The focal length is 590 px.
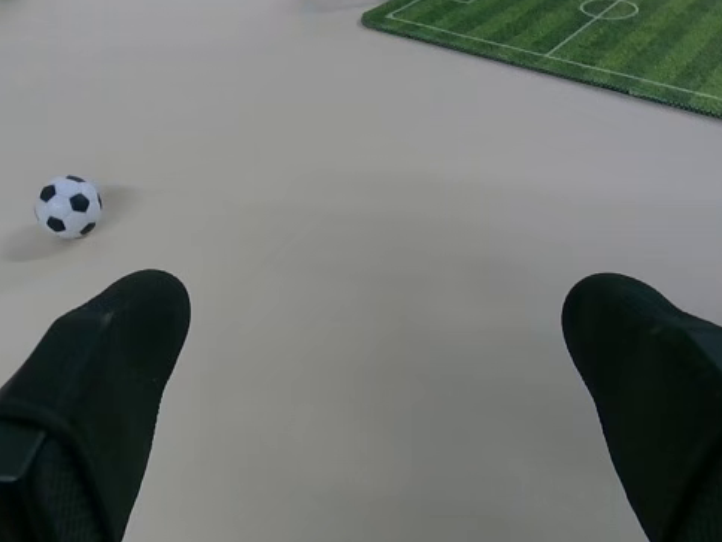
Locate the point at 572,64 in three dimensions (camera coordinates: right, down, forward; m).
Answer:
(0.107, -0.105, 0.302)

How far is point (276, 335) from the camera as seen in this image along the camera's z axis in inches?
6.59

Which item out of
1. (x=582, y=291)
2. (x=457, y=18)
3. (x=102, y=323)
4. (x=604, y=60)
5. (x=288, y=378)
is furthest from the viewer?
(x=457, y=18)

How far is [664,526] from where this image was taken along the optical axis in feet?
0.25

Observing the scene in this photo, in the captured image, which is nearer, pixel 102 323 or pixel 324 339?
pixel 102 323

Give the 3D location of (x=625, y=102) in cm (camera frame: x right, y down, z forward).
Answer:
(12.0, -7.7, 27.1)

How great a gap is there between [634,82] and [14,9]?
432mm

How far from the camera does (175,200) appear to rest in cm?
22.5

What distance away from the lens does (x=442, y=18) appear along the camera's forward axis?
0.36 m

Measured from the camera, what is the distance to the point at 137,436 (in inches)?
3.11

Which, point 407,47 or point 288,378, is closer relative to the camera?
point 288,378

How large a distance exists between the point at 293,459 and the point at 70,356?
0.07 meters

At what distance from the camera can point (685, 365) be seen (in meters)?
0.07

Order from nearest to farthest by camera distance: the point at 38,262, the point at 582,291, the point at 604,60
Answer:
1. the point at 582,291
2. the point at 38,262
3. the point at 604,60

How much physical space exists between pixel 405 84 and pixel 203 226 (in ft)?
0.46

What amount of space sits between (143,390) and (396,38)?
30.6cm

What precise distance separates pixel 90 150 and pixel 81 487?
23.0 centimetres

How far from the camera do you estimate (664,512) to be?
76 millimetres

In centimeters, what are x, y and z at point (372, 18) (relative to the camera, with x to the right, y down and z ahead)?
(0.7, -15.5, 36.1)

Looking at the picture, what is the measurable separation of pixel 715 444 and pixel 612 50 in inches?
11.66

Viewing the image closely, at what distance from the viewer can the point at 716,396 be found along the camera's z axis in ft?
0.22

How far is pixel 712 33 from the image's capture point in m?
0.32

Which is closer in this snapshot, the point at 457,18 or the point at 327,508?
the point at 327,508
